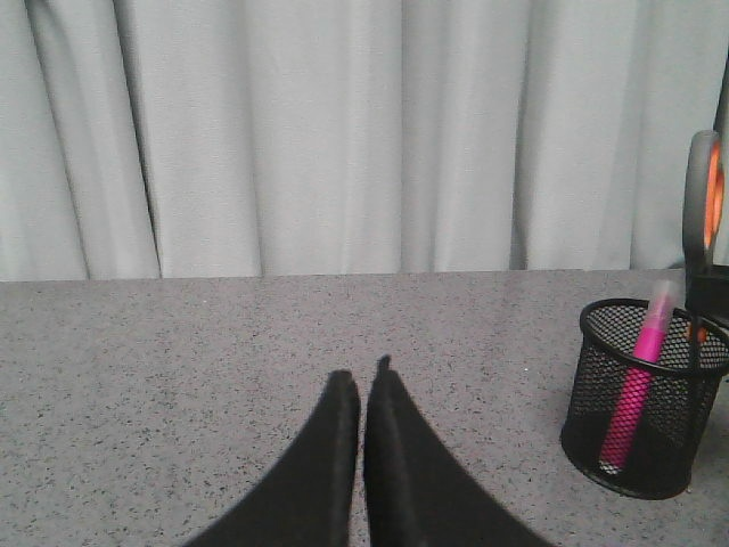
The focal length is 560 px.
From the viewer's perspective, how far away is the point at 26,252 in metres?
0.575

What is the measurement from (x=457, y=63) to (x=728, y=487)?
421 mm

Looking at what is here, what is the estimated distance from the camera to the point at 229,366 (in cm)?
46.5

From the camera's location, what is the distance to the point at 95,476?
0.352 metres

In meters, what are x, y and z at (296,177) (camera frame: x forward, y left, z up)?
(0.613, 0.075, 0.080)

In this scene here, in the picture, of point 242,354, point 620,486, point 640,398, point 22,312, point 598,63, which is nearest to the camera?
point 640,398

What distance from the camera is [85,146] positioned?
0.543 meters

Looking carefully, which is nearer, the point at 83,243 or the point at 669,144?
the point at 83,243

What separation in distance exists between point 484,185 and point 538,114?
9.7 centimetres

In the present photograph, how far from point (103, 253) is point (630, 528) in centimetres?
52.6

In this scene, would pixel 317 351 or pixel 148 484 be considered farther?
pixel 317 351

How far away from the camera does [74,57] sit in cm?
50.6

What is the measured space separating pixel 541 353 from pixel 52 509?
385 mm

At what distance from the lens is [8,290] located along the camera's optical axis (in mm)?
569

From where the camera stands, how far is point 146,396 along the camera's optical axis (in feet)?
1.399

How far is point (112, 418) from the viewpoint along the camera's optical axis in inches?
15.79

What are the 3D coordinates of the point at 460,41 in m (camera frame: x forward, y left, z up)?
(0.559, -0.094, 0.207)

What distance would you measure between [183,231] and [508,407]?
1.201 feet

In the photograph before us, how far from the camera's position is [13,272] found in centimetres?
58.3

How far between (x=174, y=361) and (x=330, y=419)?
1.357 feet

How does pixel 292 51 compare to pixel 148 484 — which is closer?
pixel 148 484

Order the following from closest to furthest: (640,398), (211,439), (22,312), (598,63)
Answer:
(640,398) < (211,439) < (22,312) < (598,63)

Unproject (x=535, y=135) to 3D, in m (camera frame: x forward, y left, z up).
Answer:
(0.630, -0.191, 0.129)
